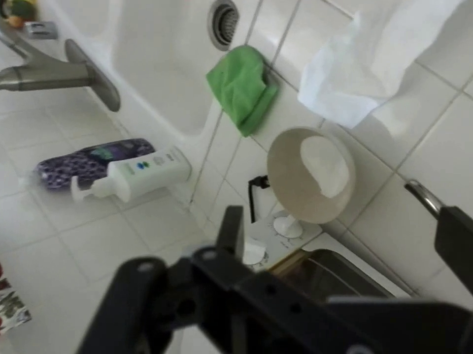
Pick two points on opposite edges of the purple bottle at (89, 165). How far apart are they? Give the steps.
True size ~ 21.6 cm
Edge pixels: (41, 180), (152, 146)
Size in the image = sqrt((152 - 41)**2 + (180 - 146)**2) = 116 px
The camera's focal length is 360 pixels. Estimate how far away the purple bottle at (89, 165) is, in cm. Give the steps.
Depth = focal length * true size / size in the image = 360 * 21.6 / 116 = 67.0 cm
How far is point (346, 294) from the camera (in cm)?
44.6
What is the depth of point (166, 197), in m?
0.758
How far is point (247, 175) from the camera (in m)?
0.602
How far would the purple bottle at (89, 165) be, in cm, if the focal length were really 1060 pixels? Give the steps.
Depth = focal length * true size / size in the image = 1060 * 21.6 / 116 = 197.4 cm
